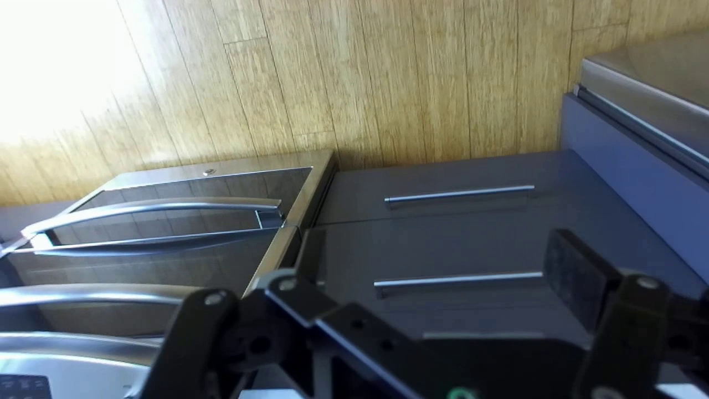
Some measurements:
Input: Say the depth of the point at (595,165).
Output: 98.2 cm
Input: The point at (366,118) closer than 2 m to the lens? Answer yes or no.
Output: yes
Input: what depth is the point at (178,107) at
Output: 125.8 cm
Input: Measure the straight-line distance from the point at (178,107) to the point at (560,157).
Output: 112.1 cm
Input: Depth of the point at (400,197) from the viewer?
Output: 101.1 cm
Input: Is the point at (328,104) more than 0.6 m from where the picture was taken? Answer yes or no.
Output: yes
